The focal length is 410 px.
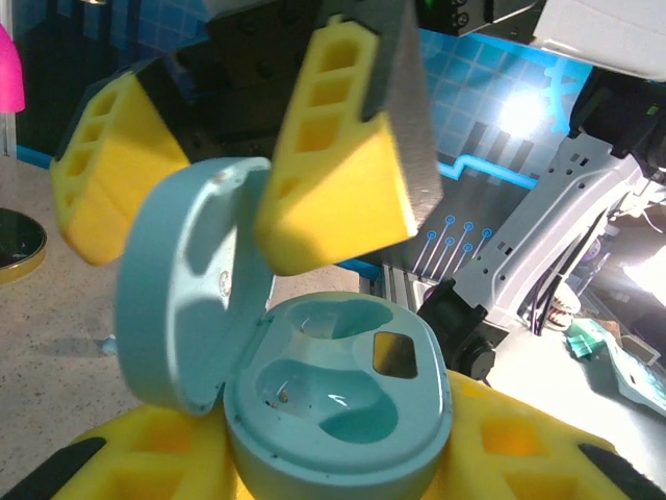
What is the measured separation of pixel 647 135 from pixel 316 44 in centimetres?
35.9

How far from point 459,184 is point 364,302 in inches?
25.51

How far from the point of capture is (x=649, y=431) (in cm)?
59.8

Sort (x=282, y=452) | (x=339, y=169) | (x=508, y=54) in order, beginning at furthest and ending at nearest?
(x=508, y=54), (x=339, y=169), (x=282, y=452)

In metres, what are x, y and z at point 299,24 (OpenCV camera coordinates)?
(-0.011, -0.071, 0.127)

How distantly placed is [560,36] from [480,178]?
0.455 m

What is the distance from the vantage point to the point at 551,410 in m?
0.565

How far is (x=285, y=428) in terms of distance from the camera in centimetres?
6.1

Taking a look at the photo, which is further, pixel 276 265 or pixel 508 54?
pixel 508 54

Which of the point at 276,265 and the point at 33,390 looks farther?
the point at 33,390

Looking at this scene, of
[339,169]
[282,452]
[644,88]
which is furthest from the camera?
[644,88]

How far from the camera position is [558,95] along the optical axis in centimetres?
62.3

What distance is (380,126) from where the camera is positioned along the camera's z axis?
0.270ft

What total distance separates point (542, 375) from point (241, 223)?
2.255ft

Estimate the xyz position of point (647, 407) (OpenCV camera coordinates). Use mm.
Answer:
(511, 257, 651)

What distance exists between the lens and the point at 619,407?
2.053 feet

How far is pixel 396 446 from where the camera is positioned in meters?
0.059

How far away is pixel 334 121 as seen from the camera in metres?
0.090

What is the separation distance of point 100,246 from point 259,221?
7.2cm

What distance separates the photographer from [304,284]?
625 millimetres

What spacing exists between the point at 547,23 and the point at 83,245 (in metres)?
0.267

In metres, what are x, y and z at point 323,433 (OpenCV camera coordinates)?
(-0.001, 0.027, 0.060)

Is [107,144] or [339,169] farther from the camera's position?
[107,144]
